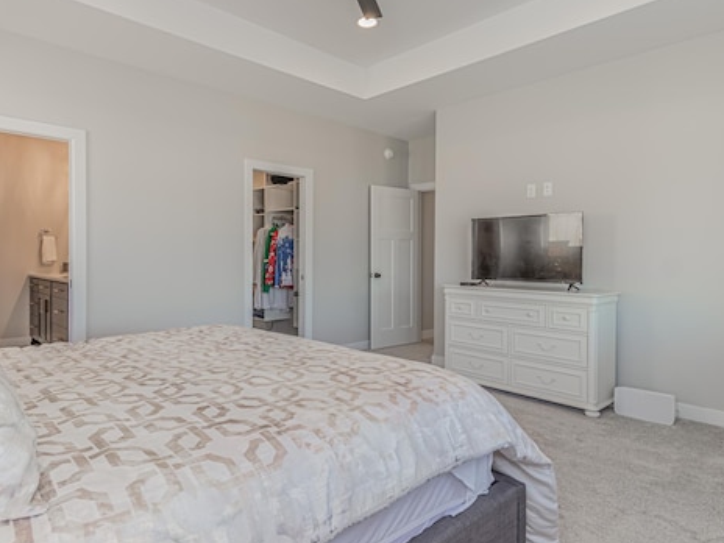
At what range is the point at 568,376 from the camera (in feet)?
11.5

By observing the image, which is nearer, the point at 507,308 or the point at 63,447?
the point at 63,447

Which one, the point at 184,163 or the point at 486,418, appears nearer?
the point at 486,418

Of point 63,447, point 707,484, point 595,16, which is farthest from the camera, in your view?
point 595,16

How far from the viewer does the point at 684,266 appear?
342cm

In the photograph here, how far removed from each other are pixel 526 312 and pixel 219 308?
2.56 metres

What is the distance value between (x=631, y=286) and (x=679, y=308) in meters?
0.33

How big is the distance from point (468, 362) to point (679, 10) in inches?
110

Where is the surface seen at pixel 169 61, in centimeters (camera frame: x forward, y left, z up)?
(356, 145, 158)

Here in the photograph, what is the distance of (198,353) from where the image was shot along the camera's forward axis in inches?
81.4

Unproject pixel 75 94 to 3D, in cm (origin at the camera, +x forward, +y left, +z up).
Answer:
(338, 205, 127)

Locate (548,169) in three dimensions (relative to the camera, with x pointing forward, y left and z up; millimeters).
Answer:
(4082, -1554, 856)

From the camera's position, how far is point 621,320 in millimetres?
3709

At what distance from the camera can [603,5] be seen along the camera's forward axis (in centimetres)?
302

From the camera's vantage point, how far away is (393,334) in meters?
5.75

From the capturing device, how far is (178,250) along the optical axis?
13.0 ft

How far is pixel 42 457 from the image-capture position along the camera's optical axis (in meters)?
0.96

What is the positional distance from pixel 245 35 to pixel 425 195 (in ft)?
12.2

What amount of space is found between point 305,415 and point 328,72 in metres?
3.56

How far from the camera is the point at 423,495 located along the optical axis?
4.60 ft

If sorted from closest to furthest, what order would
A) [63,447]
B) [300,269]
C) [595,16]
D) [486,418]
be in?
[63,447], [486,418], [595,16], [300,269]

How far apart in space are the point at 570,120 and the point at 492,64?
813 mm

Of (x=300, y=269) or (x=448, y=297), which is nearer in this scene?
(x=448, y=297)
